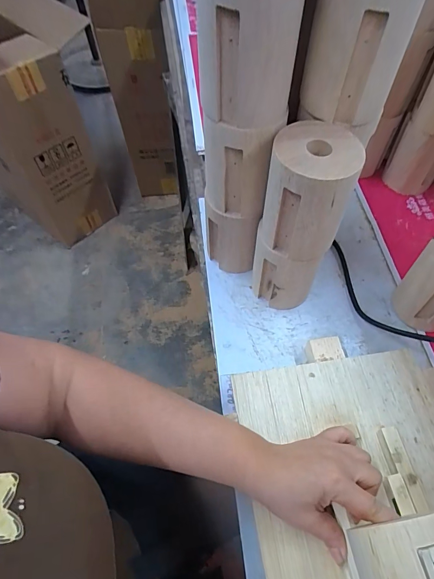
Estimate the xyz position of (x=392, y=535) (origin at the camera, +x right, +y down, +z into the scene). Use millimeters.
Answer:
(121, 169, 213)

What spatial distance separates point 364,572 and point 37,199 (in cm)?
148.5

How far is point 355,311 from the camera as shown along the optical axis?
1.494ft

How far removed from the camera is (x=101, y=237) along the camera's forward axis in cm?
150.5

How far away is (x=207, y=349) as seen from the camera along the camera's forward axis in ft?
3.855

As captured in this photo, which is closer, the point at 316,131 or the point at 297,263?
the point at 316,131

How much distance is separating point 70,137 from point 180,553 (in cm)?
124.0

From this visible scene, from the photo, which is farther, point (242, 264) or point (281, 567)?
point (242, 264)

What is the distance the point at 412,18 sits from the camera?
303 millimetres

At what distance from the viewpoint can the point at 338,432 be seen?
310 mm

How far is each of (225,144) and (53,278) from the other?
1185 millimetres

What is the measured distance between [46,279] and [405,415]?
1333mm

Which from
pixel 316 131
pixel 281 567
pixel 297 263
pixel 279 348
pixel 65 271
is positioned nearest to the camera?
pixel 281 567

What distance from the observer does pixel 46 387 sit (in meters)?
0.265

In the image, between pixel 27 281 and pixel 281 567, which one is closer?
pixel 281 567

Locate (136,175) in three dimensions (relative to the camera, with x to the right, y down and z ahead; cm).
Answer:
(-32.4, -45.8, 160.2)

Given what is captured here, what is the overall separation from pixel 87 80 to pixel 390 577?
8.370 ft

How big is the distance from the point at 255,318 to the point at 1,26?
47.07 inches

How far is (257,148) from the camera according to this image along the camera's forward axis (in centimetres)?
35.0

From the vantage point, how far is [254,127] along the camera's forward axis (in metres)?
0.345

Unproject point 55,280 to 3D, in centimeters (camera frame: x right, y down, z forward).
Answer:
(-58.2, -2.2, 137.2)

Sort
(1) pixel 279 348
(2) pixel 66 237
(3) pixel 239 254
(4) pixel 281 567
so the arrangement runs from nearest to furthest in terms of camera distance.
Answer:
(4) pixel 281 567, (1) pixel 279 348, (3) pixel 239 254, (2) pixel 66 237

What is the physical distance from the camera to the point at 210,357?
1.156m
